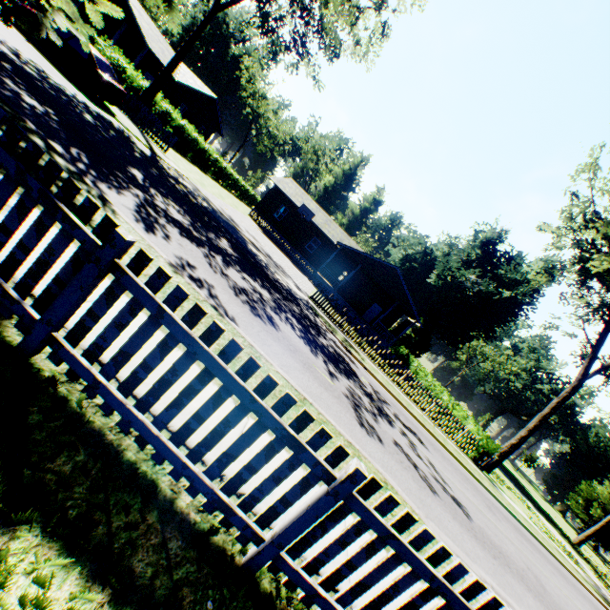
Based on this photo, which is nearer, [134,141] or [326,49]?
[134,141]

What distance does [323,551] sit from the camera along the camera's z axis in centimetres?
249

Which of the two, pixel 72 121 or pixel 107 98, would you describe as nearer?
pixel 72 121

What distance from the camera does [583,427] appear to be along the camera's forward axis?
69188mm

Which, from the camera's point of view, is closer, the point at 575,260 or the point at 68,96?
the point at 68,96

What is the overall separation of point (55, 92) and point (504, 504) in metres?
24.9

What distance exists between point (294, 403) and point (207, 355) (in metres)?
0.76

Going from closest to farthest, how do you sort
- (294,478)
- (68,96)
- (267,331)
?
(294,478), (267,331), (68,96)

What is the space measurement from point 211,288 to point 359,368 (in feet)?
29.4

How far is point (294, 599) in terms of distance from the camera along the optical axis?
2.59 meters

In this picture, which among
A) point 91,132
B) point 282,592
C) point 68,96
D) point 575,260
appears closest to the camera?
point 282,592

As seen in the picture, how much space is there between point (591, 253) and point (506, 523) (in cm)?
1751

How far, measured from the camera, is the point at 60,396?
2.40 metres

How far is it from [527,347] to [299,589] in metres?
95.9

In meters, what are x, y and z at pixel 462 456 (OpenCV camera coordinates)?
(8.79, 8.42, 17.00)

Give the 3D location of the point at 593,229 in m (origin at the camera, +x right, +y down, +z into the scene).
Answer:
(17.53, -4.61, 18.55)

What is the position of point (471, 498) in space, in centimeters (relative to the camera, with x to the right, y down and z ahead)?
(598, 694, 1096)

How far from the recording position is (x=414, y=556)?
93.8 inches

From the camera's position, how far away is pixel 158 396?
8.02ft

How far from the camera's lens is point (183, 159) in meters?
25.5

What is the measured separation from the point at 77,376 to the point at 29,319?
0.57m

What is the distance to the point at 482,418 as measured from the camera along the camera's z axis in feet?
244

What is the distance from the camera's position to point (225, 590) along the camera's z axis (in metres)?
2.24
